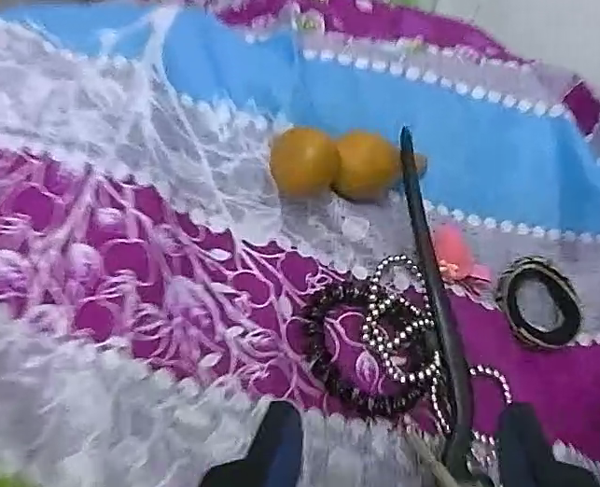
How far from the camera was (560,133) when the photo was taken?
272 millimetres

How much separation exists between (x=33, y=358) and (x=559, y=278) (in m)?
0.233

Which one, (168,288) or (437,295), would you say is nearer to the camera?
(168,288)

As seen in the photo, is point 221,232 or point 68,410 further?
point 221,232

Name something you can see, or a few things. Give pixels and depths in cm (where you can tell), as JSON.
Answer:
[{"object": "orange gourd pendant", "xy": [327, 163], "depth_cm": 21.7}, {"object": "silver ball chain", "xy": [399, 327]}, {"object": "striped cloth", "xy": [50, 252], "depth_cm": 18.5}, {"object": "dark bead bracelet", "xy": [354, 351]}, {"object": "black-and-cream ring bangle", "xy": [538, 302]}]

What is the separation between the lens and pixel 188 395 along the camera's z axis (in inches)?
7.03

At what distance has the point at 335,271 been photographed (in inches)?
8.84

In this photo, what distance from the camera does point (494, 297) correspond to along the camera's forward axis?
0.806 feet

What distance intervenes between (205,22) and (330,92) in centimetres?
7.0

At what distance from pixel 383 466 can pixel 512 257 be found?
0.129m

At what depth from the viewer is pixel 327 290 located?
0.218m

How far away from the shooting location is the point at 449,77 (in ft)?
0.911

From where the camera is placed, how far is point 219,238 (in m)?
0.214

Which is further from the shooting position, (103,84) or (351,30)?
(351,30)

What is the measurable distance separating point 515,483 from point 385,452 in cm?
10.3

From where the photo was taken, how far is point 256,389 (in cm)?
18.8

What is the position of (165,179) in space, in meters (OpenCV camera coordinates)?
(-0.051, -0.024, 0.213)

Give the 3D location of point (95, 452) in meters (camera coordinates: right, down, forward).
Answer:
(-0.063, 0.061, 0.156)
